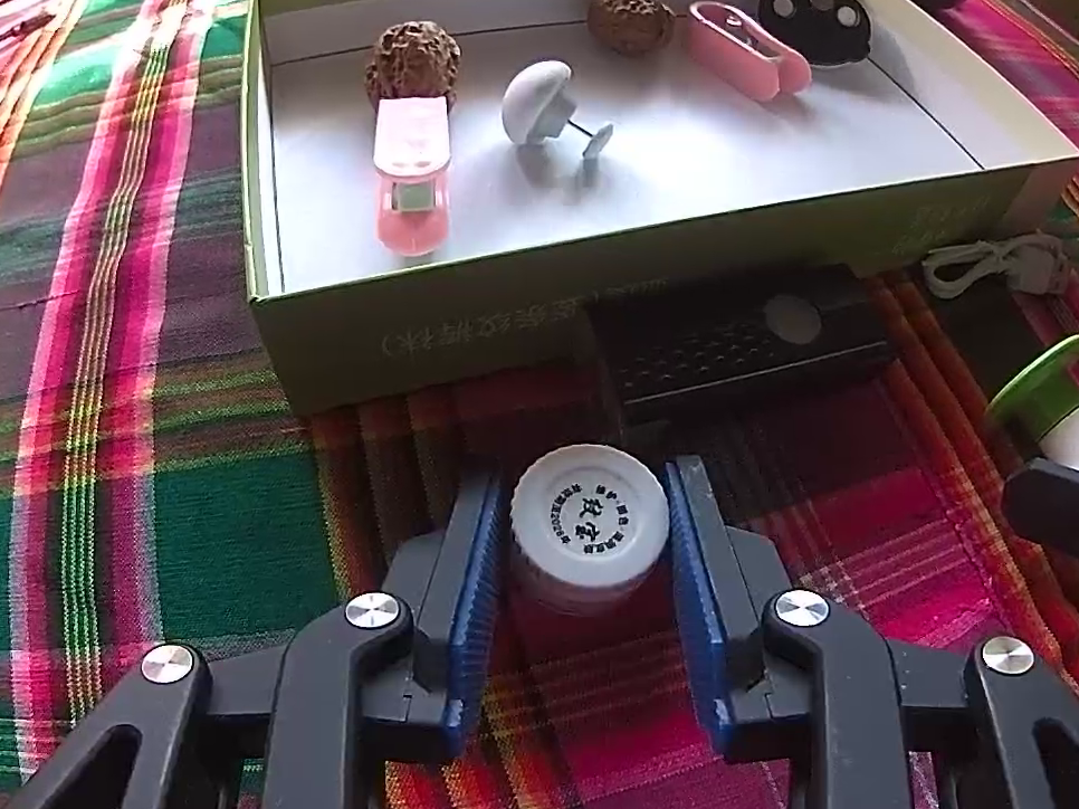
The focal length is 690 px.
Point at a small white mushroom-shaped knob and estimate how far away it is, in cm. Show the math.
Location: (534, 106)
Edges: (552, 136), (567, 65)
Span in pixels = √((567 − 552)² + (136 − 65)²) = 73 px
True span ≈ 2.0 cm
Distance = focal length × true span ÷ span in pixels = 690 × 2.0 ÷ 73 = 18.9 cm
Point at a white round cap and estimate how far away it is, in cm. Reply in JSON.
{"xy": [590, 514], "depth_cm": 11.0}
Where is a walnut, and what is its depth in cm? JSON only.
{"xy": [416, 56], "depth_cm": 17.7}
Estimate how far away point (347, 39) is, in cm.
21.5
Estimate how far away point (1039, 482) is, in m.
0.118
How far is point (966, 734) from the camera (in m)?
0.060
